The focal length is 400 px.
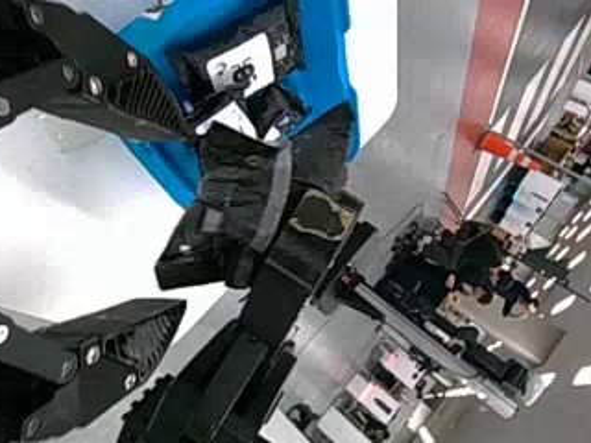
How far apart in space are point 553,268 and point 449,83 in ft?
13.17

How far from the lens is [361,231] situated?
2.48 m

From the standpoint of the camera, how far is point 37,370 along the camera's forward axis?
4.29 inches

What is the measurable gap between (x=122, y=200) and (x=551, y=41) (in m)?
5.33

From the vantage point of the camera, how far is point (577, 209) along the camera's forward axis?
25.778 feet

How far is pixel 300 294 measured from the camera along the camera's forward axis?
7.18 inches

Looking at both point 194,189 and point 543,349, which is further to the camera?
point 543,349

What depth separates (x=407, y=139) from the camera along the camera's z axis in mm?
2946

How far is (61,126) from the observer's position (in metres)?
0.33

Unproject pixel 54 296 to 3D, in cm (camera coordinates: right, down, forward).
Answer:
(-24.1, 7.5, 41.4)

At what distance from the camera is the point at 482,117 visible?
13.302 feet

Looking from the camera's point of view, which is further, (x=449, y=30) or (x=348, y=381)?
(x=348, y=381)

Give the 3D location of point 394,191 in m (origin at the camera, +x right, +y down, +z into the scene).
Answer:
(0.842, -0.259, 3.349)

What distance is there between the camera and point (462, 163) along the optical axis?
4.46 m

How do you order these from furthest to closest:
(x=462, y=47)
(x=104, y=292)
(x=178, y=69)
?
(x=462, y=47), (x=104, y=292), (x=178, y=69)

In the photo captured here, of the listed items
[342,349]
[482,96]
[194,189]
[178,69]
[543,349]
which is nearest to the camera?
[178,69]

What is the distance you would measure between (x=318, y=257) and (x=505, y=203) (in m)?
8.76

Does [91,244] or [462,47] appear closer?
[91,244]

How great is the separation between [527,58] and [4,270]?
4840 mm

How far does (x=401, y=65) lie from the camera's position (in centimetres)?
228.3

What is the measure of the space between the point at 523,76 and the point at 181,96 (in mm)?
4960

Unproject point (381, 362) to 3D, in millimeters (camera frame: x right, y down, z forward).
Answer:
(1374, 2253, 6283)

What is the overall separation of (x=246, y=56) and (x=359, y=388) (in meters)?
6.88
